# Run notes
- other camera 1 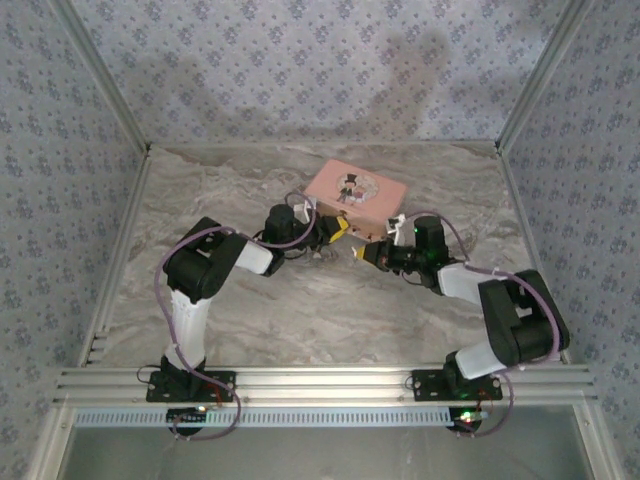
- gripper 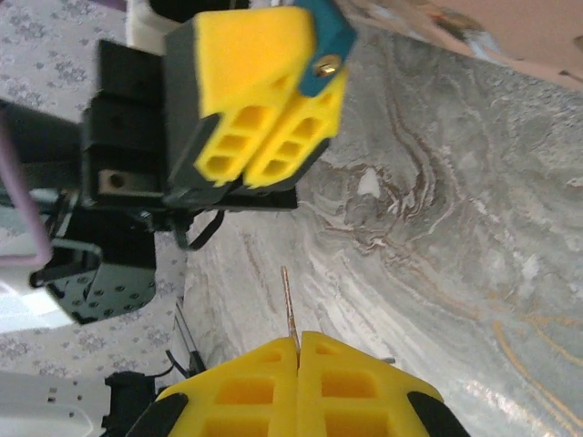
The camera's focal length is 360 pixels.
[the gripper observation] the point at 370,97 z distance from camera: 0.22 m.
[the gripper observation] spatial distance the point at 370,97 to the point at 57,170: 0.18 m.
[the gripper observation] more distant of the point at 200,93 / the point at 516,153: The point at 516,153.
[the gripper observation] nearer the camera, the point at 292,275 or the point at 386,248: The point at 386,248.
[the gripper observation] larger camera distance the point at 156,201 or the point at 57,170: The point at 57,170.
